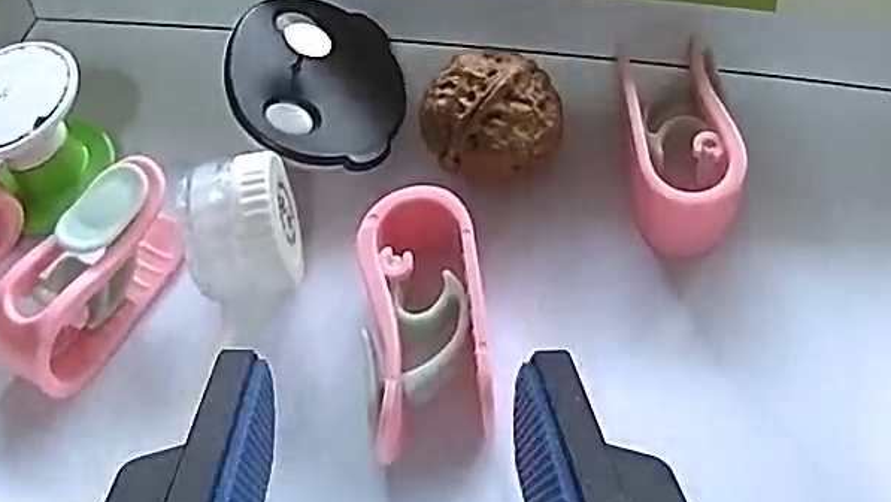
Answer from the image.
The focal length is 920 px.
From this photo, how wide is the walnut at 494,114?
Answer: Best guess: 3 centimetres.
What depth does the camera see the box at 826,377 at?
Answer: Around 15 centimetres.
